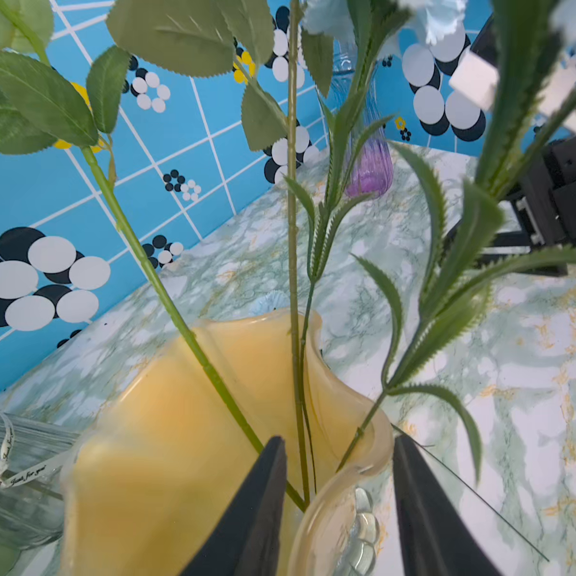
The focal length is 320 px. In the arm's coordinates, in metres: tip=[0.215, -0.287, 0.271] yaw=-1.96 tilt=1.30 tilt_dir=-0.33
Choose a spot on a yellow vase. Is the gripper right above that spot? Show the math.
Yellow vase: at (159, 471)
Where the gripper would land: (353, 492)
Error right in the picture ≈ -0.110 m
Error up in the picture ≈ 0.023 m
Picture right, in the arm's axes = (cos(yaw), sin(yaw)) = (cos(-1.96), sin(-1.96)) = (-0.379, -0.925)
Picture up, in the arm's axes = (-sin(yaw), cos(yaw)) = (0.925, -0.379)
Move = error right × picture right + error up × picture up = -0.110 × (-0.379, -0.925) + 0.023 × (0.925, -0.379) = (0.063, 0.093) m
Target = tip + move = (0.215, -0.287) + (0.063, 0.093) = (0.278, -0.194) m
Length of the move = √(0.063² + 0.093²) = 0.112 m
Lined up (within 0.02 m)? 0.112 ≥ 0.02, so no
